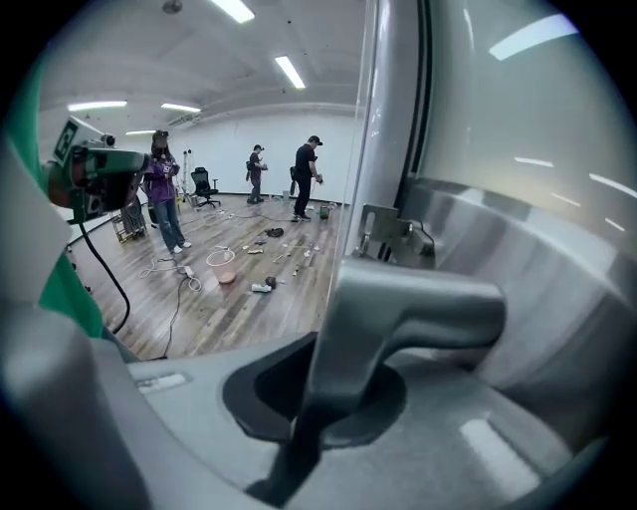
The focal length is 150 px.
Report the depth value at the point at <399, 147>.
0.09 metres
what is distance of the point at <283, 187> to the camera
4.32 metres
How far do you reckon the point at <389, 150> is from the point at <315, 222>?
2.98 metres
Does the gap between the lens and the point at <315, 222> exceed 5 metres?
No
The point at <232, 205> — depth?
3.71 metres
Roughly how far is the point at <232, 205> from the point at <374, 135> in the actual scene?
4.54 metres
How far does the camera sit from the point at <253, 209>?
3.44 metres
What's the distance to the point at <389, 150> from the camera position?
0.09 metres
